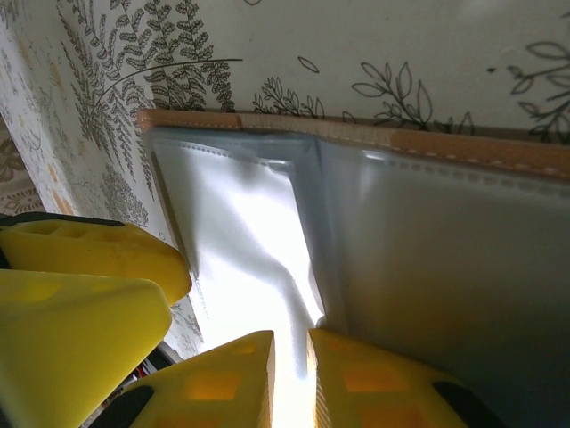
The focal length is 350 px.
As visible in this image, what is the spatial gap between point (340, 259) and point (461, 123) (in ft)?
0.127

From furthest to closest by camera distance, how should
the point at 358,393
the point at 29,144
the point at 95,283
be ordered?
the point at 29,144
the point at 95,283
the point at 358,393

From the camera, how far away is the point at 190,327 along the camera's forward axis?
0.669 feet

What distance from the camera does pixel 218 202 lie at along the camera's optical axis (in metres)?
0.110

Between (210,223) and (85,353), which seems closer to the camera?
(85,353)

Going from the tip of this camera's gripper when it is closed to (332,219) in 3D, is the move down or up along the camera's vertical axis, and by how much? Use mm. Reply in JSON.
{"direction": "up", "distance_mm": 34}

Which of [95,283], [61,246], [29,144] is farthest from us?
[29,144]

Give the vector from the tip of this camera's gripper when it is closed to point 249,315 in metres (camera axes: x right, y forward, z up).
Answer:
(-0.015, 0.033, -0.001)

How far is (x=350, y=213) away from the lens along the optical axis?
0.073m

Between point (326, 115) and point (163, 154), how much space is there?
7.7cm

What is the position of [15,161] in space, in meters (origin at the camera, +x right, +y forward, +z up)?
(-0.406, 0.513, 0.077)

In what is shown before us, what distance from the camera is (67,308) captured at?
0.077 metres

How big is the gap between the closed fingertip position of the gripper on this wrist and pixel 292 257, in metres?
0.024

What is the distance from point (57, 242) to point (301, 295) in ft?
0.276

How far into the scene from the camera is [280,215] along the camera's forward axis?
0.291 ft

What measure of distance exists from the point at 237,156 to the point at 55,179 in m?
0.322

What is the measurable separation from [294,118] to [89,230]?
9.4 centimetres

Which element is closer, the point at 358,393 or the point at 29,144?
the point at 358,393

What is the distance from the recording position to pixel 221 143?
0.095 metres

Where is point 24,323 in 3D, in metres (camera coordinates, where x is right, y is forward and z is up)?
(-0.054, 0.071, -0.022)

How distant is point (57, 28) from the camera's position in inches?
6.54

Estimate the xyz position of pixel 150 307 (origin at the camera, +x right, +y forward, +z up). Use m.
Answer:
(-0.036, 0.090, -0.024)

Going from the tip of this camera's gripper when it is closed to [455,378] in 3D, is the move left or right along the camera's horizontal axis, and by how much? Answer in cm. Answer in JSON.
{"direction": "right", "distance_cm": 2.9}

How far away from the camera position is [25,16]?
19.5 cm

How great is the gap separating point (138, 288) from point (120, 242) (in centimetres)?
4.0

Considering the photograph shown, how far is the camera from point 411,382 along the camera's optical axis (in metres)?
0.063

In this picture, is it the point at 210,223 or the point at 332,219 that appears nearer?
the point at 332,219
